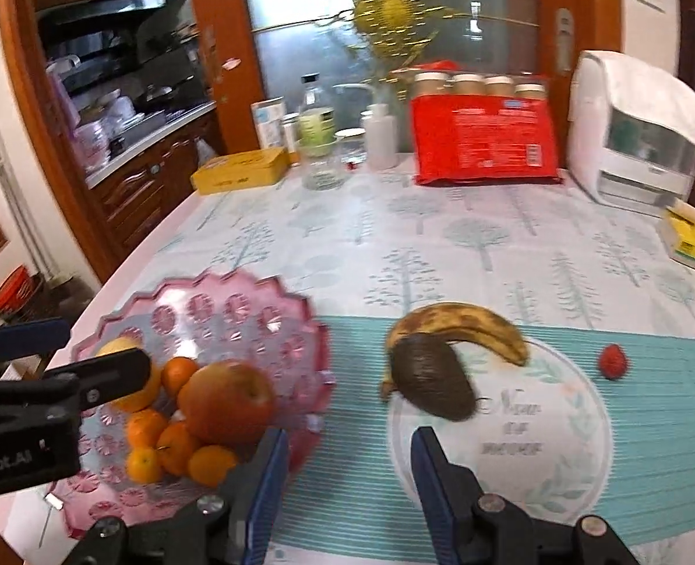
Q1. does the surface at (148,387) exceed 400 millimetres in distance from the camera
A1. No

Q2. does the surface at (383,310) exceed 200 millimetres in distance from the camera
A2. Yes

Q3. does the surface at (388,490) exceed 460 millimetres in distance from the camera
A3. No

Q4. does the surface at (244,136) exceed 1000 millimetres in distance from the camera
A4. No

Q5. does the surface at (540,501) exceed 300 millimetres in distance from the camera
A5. No

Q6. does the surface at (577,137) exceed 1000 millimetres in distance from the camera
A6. No

